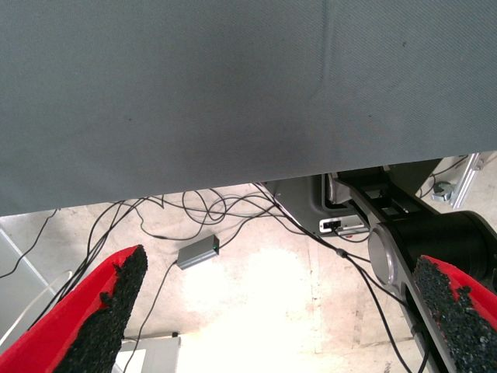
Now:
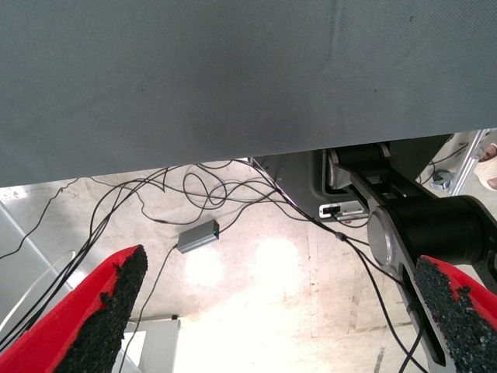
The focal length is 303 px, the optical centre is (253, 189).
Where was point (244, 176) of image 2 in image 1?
[243, 191]
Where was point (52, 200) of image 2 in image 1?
[50, 218]
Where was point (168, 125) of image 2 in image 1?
[157, 154]
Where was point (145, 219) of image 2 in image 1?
[144, 235]
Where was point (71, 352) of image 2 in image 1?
on the gripper
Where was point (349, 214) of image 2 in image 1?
[350, 229]
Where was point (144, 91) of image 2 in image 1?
[132, 120]
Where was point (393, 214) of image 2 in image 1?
[393, 231]
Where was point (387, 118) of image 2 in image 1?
[383, 143]
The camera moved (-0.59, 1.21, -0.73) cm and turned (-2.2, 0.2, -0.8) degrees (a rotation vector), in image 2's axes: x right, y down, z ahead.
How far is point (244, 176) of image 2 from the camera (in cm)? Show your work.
Match in image 1: (243, 191)
Lens distortion: small
With the camera's turn undone = (243, 191) rotated by (2.2, -0.2, 0.8) degrees = (242, 179)
Shift in y = 179 − 176 = 3 px, too small to triangulate
Depth ≈ 129.8 cm
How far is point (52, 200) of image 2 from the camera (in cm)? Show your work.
Match in image 1: (50, 218)
Lens distortion: small
With the camera's turn undone = (50, 218) rotated by (2.2, -0.2, 0.8) degrees = (49, 204)
Shift in y = 204 − 200 = 4 px, too small to triangulate
Depth ≈ 133.6 cm
